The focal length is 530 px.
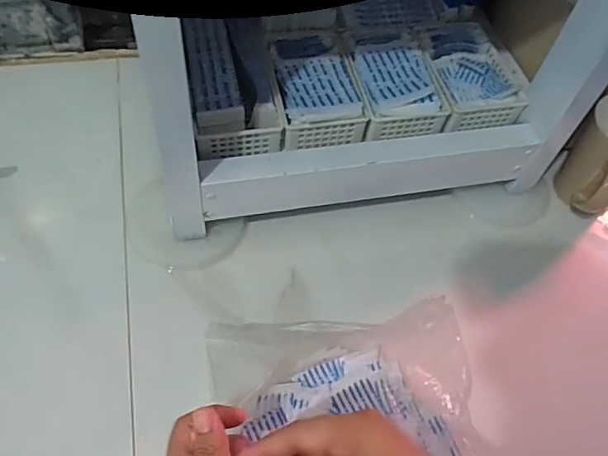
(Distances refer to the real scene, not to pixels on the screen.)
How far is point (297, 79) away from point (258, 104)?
50 mm

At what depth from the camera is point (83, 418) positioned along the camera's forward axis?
39.7cm

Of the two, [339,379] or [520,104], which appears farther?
[520,104]

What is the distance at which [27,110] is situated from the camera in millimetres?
564

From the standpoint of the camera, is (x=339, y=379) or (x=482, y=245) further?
(x=482, y=245)

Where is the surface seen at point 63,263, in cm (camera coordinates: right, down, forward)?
(-21.3, 3.2, 46.9)

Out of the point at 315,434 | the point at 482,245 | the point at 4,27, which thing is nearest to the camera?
the point at 315,434

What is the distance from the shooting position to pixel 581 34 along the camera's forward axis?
0.415 meters

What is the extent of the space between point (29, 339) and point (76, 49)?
350 mm

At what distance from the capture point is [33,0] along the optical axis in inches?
22.46

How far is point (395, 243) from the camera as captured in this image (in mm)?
503

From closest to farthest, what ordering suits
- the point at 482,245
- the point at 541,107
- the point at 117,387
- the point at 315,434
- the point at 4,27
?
1. the point at 315,434
2. the point at 117,387
3. the point at 541,107
4. the point at 482,245
5. the point at 4,27

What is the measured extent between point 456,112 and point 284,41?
176 mm

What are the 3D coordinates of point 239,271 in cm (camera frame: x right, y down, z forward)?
(-5.7, 3.9, 47.2)

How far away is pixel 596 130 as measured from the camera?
19.37 inches

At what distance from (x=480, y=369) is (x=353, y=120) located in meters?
0.239

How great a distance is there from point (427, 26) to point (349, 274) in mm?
268

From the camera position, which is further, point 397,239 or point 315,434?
point 397,239

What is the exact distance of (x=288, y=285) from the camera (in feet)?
1.548

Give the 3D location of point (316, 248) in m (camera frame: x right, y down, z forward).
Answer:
(0.012, 0.019, 0.496)

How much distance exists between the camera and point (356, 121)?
1.519ft

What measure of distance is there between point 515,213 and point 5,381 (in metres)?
0.481

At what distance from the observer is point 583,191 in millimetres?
520
